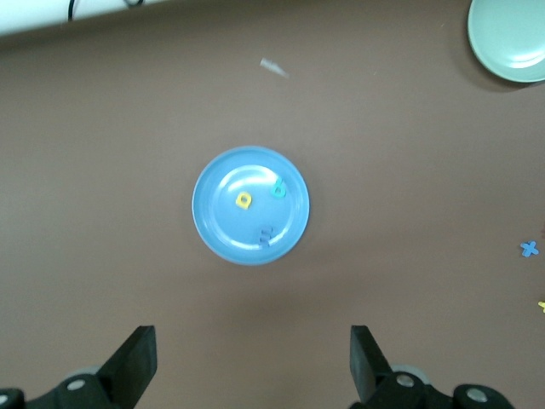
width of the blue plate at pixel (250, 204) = 19.6 centimeters.
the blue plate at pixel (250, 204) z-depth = 57.4 centimeters.
